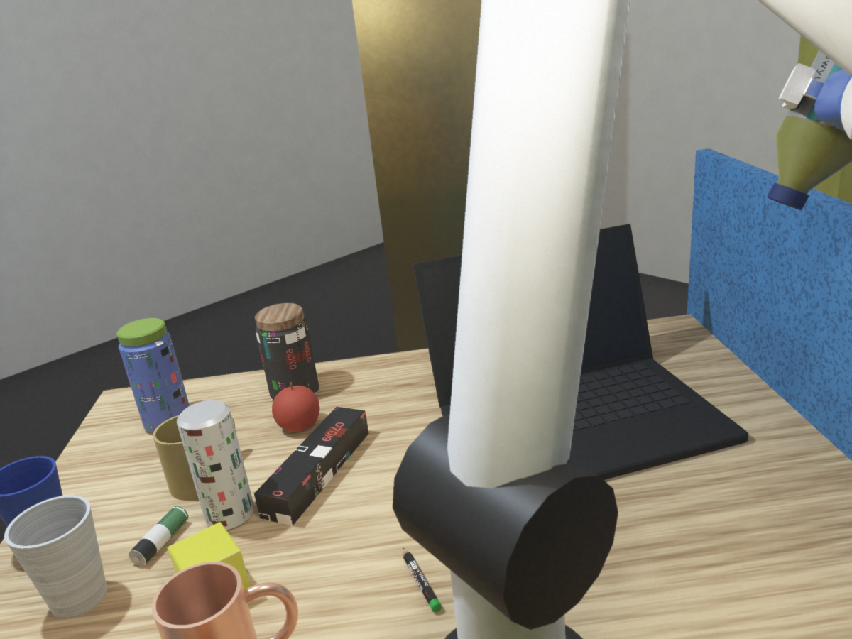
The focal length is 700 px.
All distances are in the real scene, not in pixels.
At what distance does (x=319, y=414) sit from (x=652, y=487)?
43.6 cm

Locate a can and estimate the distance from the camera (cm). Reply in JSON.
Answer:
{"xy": [216, 463], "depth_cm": 71.2}

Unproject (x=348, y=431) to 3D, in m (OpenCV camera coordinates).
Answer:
(-0.092, 0.134, 0.842)

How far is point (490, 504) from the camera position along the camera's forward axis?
0.401 meters

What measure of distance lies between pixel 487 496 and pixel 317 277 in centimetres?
313.3

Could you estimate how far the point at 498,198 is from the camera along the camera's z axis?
1.203 feet

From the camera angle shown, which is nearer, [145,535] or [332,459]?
[145,535]

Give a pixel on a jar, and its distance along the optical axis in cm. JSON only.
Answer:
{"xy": [153, 371], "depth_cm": 90.2}

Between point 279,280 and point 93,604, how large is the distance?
290.4 centimetres

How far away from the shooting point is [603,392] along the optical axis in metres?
0.900

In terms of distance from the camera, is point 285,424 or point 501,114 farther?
point 285,424

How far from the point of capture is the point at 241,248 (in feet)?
10.922

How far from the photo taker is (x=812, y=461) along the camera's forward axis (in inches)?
29.70

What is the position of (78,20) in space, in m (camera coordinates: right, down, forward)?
(-1.307, -1.125, 2.649)

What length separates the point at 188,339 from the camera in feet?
9.662

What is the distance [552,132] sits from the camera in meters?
0.349

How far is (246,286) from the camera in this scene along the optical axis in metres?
3.398

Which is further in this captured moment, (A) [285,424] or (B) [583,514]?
(A) [285,424]

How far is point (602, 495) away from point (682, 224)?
267.1cm
